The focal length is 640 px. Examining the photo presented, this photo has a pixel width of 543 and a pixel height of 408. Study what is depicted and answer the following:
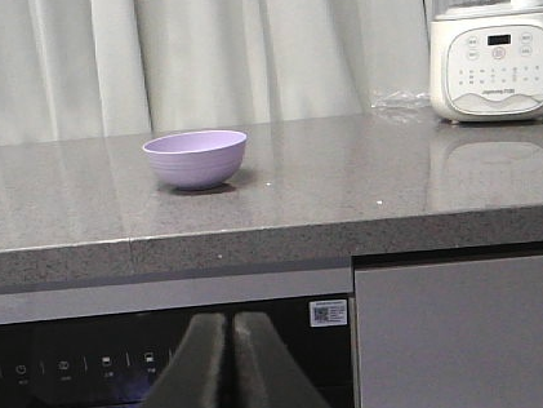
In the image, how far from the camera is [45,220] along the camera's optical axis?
726 millimetres

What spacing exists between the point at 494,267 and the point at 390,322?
4.70 inches

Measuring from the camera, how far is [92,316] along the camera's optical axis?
0.68 metres

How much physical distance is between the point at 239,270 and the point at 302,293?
0.238 feet

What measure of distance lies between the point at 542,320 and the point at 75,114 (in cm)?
90.6

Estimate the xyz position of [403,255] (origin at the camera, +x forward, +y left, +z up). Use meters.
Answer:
(0.678, -0.136, -0.053)

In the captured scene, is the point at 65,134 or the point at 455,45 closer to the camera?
the point at 455,45

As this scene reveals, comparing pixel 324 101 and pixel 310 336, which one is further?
pixel 324 101

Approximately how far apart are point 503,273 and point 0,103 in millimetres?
969

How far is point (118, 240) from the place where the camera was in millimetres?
641

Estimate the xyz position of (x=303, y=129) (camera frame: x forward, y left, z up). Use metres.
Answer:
(1.147, -0.057, 0.131)

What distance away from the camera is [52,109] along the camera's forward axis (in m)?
1.23

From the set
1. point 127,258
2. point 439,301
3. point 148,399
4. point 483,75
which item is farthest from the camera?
point 483,75

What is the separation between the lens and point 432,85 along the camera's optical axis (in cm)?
107.6

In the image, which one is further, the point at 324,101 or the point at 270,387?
the point at 324,101

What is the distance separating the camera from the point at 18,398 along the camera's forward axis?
702 mm

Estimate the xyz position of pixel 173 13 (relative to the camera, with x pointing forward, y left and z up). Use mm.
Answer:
(1215, 187, 362)

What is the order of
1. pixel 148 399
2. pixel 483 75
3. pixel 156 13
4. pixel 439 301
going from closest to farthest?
1. pixel 148 399
2. pixel 439 301
3. pixel 483 75
4. pixel 156 13

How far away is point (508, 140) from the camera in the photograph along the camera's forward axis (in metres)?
0.92

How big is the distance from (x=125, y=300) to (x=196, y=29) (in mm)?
695

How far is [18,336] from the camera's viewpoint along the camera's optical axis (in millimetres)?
679

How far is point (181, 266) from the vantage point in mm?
650

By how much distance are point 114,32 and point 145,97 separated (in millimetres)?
131
